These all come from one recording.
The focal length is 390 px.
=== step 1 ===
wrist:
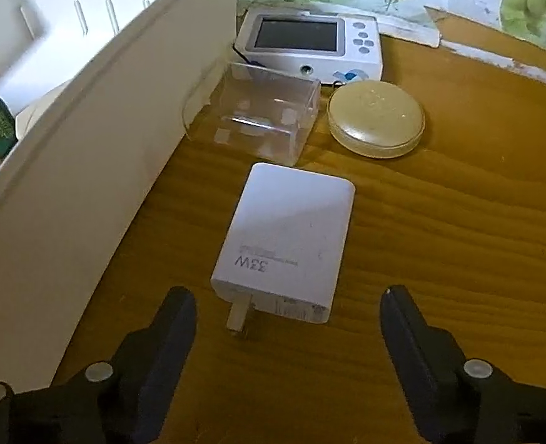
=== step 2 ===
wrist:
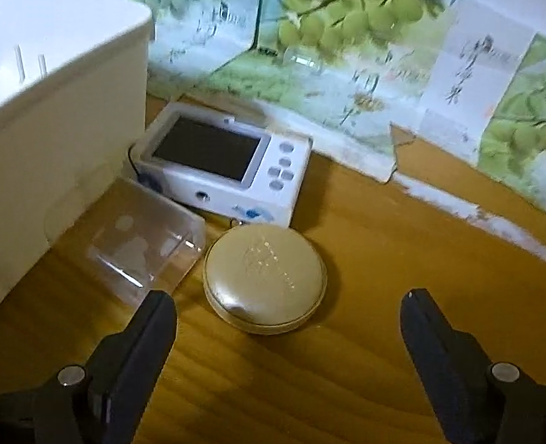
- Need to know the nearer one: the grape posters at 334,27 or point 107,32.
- point 107,32
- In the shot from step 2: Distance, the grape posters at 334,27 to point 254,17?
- around 0.075 meters
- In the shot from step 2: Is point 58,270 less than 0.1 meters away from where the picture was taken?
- no
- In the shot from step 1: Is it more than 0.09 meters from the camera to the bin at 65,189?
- yes
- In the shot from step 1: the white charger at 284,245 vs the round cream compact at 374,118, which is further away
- the round cream compact
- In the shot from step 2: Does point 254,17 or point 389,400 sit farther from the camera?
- point 254,17
